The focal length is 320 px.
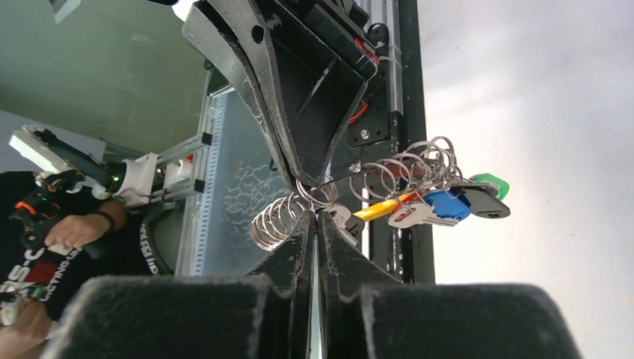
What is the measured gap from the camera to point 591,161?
1.002ft

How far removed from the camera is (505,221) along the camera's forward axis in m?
0.34

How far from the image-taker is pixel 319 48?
17.7 cm

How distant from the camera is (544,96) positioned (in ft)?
1.13

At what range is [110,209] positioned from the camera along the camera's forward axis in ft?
2.94

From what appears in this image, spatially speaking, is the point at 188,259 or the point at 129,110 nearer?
the point at 188,259

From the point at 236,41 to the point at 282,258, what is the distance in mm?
130

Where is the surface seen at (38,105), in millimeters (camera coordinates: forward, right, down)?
(1627, -1440, -382)

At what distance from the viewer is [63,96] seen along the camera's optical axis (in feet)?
5.28

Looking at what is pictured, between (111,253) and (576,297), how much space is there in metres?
1.00

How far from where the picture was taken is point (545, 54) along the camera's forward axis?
35.6cm

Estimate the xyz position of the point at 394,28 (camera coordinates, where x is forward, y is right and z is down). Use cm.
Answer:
(50.3, 11.7, -23.8)

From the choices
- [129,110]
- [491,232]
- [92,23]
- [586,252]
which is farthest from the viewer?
[129,110]

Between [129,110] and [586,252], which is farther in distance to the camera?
[129,110]

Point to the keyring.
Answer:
(273, 224)

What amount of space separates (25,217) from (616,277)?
3.319 feet

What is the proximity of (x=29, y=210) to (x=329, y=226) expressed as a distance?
88.6cm

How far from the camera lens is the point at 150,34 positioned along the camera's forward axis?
1.44m
